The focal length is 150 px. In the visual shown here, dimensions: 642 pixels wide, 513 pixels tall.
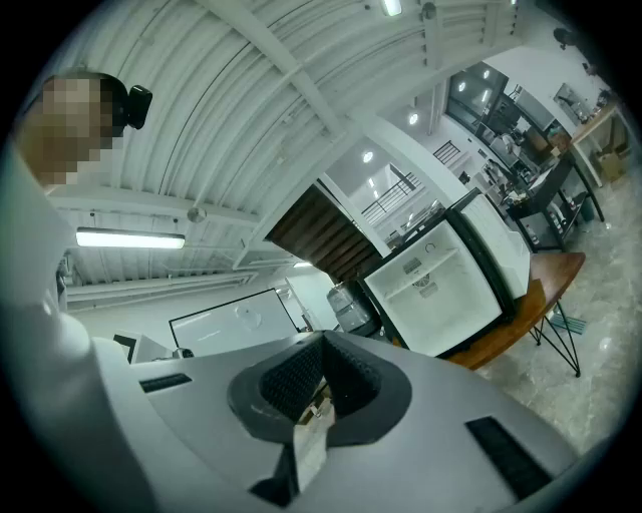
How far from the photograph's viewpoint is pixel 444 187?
103.9cm

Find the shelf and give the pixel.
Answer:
(430, 276)

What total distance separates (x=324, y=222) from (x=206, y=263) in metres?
2.215

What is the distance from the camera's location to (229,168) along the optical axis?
133.9 centimetres

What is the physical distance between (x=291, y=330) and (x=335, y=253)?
6.100 ft

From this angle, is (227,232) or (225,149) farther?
(227,232)

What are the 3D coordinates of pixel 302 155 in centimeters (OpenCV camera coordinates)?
(-25.5, -127.3, 169.7)

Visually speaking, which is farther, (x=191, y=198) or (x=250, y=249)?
(x=250, y=249)

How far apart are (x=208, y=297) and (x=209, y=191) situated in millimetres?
2160

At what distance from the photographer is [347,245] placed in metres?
3.015

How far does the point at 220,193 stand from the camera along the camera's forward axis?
1514mm

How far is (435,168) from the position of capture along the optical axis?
3.461 ft

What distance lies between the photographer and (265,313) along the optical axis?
153.7cm

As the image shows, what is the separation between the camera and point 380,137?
4.231ft

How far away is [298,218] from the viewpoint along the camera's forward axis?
2.462 meters

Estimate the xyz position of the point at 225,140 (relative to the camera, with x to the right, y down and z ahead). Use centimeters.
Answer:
(-91.4, -108.6, 106.4)

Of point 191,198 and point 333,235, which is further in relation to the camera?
point 333,235

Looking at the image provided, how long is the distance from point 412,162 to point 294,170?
53.47 inches
